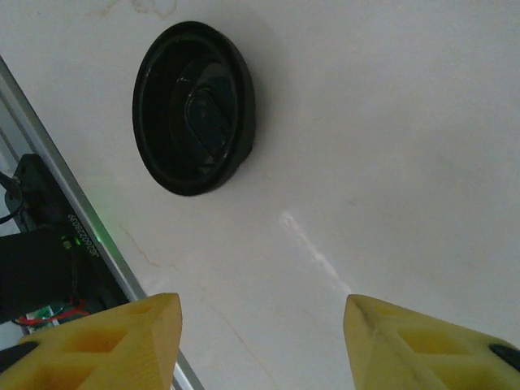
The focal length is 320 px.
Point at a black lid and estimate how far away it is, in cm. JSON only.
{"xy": [196, 106], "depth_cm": 19.0}
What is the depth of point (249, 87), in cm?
15.8
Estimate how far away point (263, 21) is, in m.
0.167
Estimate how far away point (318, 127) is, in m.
0.159
